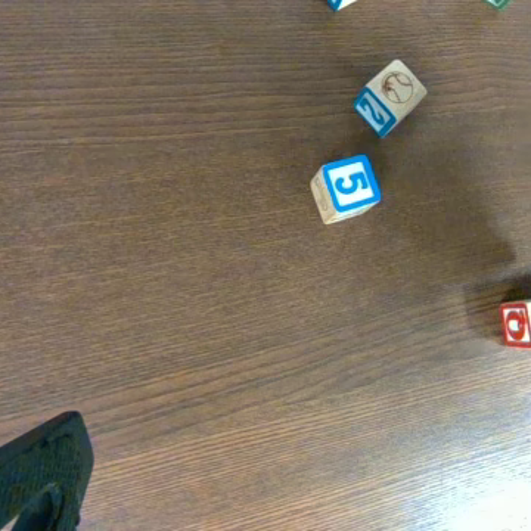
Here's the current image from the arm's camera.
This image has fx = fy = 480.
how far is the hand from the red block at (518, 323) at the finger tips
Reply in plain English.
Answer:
The straight-line distance between the gripper tips and the red block at (518, 323) is 250 mm.
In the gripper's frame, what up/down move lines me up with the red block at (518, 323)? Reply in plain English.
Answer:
For the arm to point straight at the red block at (518, 323), its up/down shift in the gripper's frame is 98 mm down.
